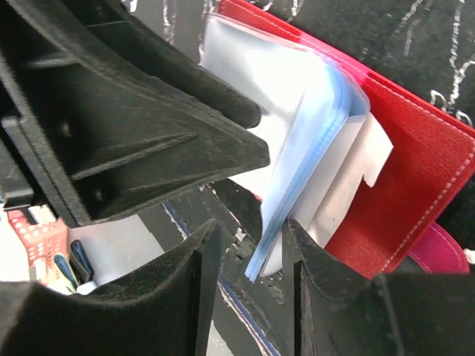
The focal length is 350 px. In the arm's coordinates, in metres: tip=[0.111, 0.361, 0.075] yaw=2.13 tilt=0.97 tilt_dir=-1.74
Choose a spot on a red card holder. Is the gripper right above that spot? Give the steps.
Red card holder: pixel (441, 148)
Spot straight below the gripper: (277, 215)
Offset right in the image ~ 0.055 m
Offset up in the image ~ 0.033 m
Image right, in the arm's axes = (cos(yaw), sin(yaw)) = (cos(2.13), sin(2.13)) = (-0.531, 0.848)
Image up, in the arm's axes = (-sin(yaw), cos(yaw)) = (-0.848, -0.531)
Move = offset right * image right + offset up * image up = 0.055 * (-0.531, 0.848) + 0.033 * (-0.848, -0.531) = (-0.057, 0.029) m
Goal = tip + move = (0.111, 0.361) + (-0.057, 0.029) = (0.054, 0.390) m
Distance to move = sqrt((-0.057)**2 + 0.029**2) = 0.064 m
Lined up (within 0.02 m)? 0.064 >= 0.02, so no
